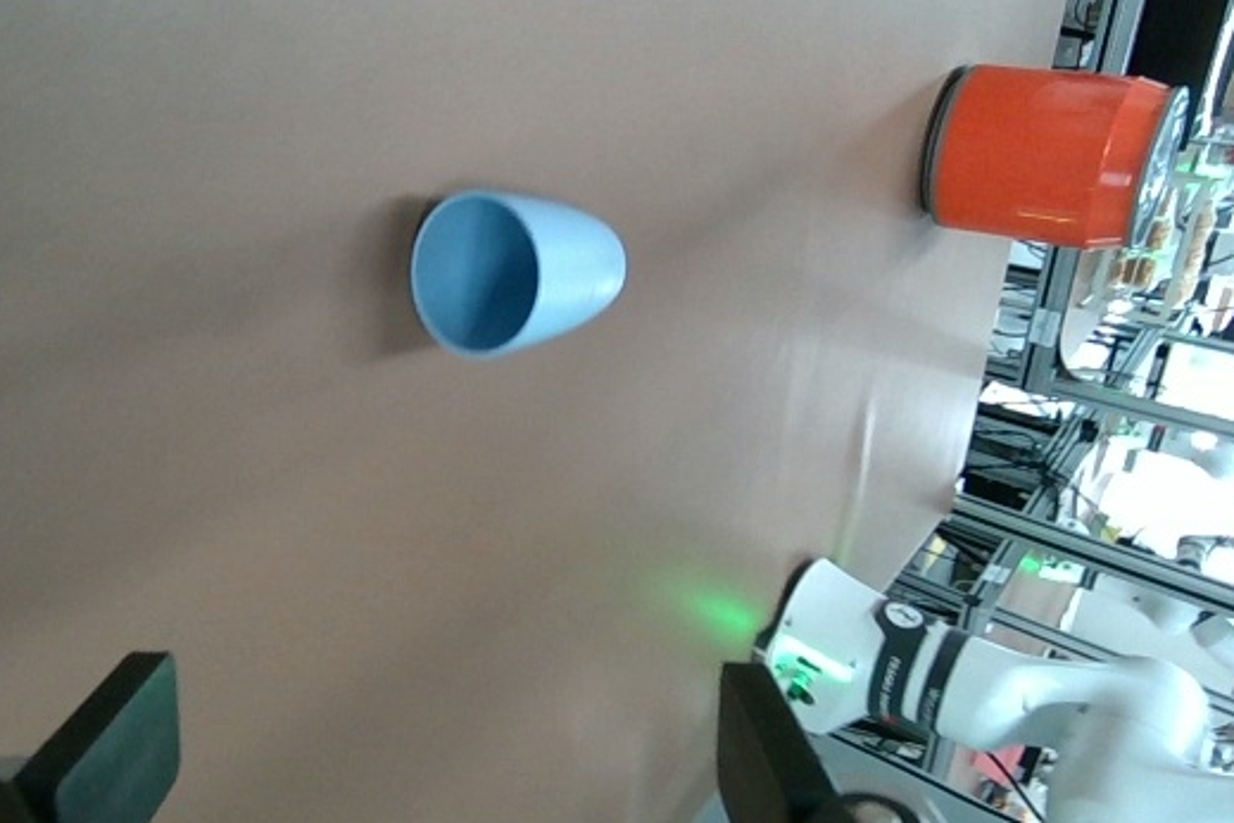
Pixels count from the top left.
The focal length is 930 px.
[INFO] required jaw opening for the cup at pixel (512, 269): 3 in
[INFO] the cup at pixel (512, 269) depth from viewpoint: 19 in
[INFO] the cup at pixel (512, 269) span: 4 in
